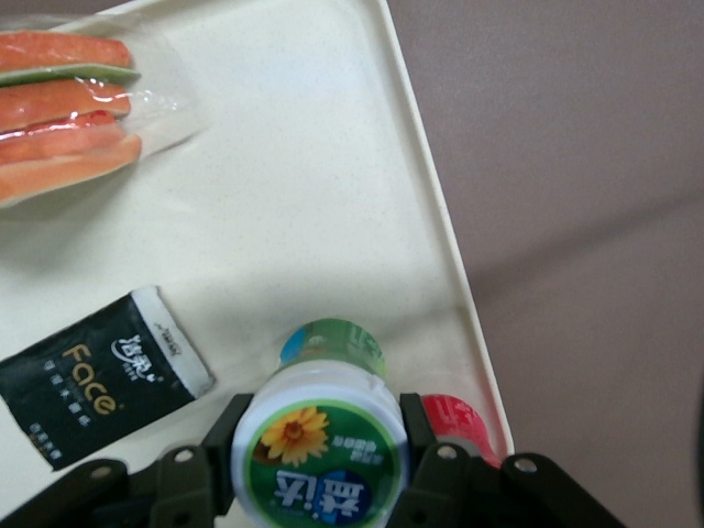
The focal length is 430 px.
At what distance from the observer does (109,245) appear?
0.20 metres

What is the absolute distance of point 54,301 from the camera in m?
0.20

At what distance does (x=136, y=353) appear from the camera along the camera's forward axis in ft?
0.57

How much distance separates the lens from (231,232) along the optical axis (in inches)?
7.76

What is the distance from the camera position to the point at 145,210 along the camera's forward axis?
19.5 cm

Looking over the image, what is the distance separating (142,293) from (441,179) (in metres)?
0.14

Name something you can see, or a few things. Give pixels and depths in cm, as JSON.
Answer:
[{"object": "small cylindrical green-lidded gum bottle", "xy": [320, 435], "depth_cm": 12.1}, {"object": "large cream-beige plastic tray", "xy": [331, 198], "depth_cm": 19.5}, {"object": "black packet", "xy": [97, 377], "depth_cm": 17.6}]

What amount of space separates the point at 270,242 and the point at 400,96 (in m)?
0.09

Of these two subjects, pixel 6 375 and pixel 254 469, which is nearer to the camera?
pixel 254 469

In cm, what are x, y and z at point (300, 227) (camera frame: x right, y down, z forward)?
(-2.6, -1.7, 19.7)

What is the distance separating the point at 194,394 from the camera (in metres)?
0.18

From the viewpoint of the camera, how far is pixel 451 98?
192 mm

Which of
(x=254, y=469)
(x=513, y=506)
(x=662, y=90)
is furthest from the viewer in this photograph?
(x=662, y=90)

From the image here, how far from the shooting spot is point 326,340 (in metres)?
0.17

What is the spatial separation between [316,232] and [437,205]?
57 mm

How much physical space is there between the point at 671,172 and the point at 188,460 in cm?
23.0

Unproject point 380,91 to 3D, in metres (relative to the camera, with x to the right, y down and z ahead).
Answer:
(0.010, -0.077, 0.189)

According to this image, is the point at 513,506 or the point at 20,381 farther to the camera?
the point at 20,381
